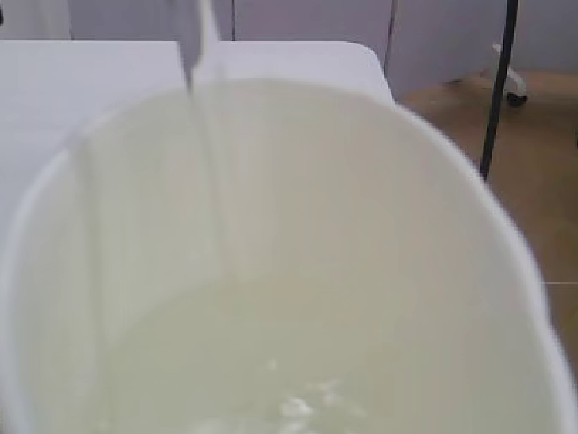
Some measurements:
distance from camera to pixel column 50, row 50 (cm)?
52.4 cm, roughly.
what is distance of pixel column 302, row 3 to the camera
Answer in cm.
Somewhere near 209.5 cm.
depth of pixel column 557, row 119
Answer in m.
It's roughly 2.504 m from the lens.
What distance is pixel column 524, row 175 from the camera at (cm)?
About 220.7 cm.
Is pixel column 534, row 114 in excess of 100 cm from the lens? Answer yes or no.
Yes.
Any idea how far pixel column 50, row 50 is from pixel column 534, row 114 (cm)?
approx 226.9 cm
